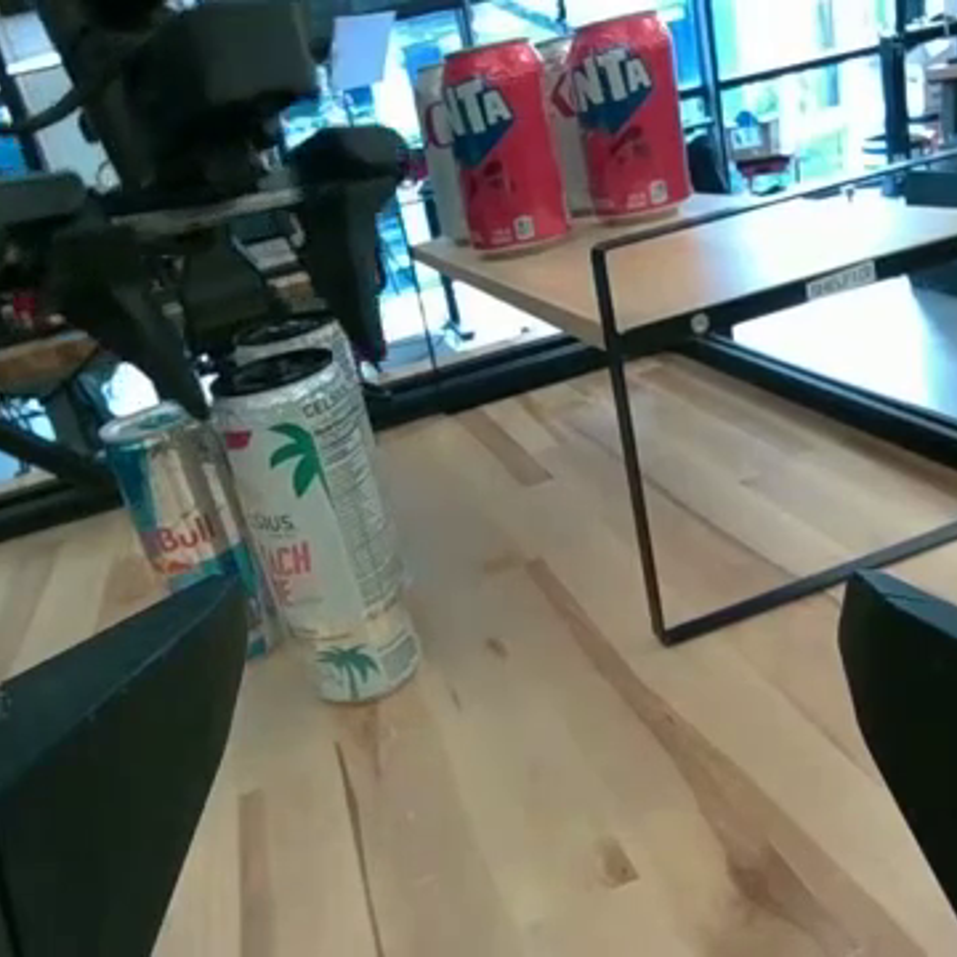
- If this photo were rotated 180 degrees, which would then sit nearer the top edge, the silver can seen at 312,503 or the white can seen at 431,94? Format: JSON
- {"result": "the silver can"}
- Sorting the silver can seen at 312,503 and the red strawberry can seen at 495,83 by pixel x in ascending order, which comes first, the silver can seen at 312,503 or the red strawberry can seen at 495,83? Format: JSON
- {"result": "the silver can"}
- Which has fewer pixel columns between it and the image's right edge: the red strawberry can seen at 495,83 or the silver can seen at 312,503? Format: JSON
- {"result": "the red strawberry can"}
